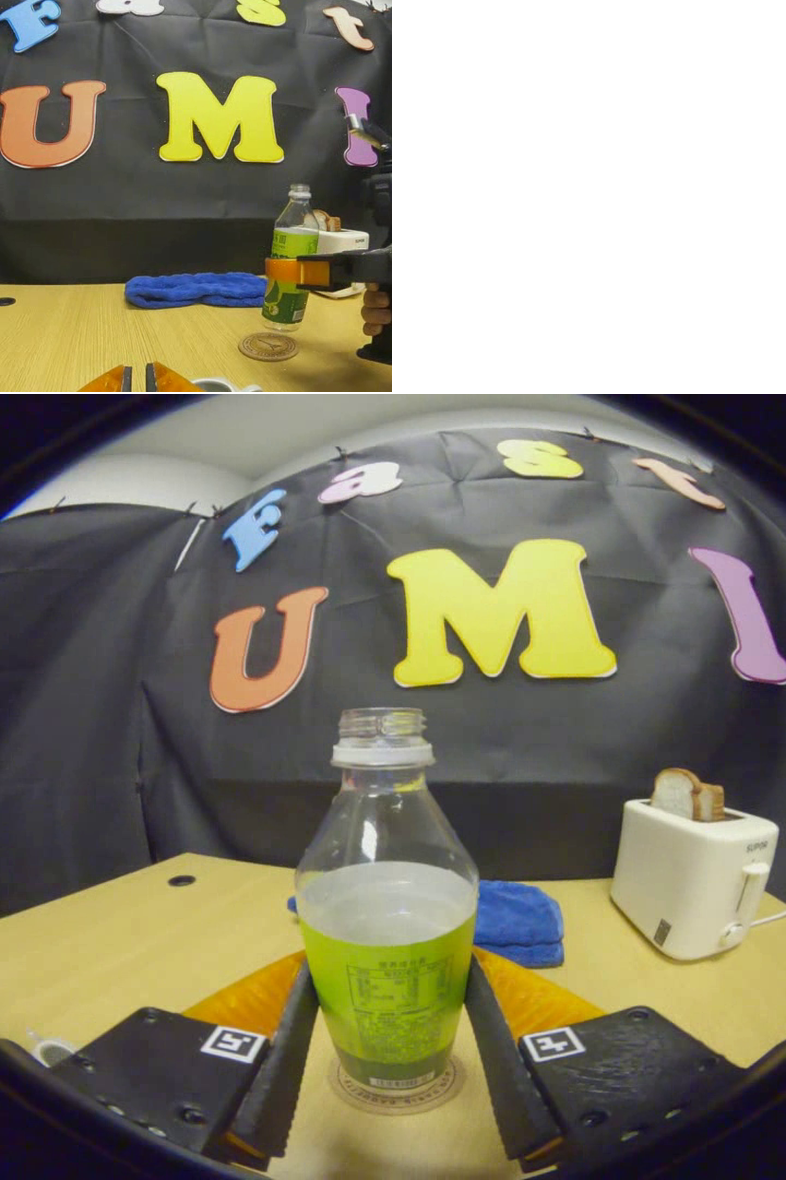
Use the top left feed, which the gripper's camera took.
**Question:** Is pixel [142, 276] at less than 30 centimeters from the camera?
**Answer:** No

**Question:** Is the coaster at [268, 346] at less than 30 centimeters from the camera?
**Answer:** No

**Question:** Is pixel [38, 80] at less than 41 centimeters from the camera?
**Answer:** No

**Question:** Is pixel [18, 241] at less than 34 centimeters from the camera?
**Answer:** No

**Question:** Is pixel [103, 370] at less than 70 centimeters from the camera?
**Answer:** Yes

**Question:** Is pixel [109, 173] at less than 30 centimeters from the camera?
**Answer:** No

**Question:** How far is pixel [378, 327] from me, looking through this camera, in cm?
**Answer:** About 23.8 centimeters

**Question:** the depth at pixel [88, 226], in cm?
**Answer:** About 68.6 centimeters

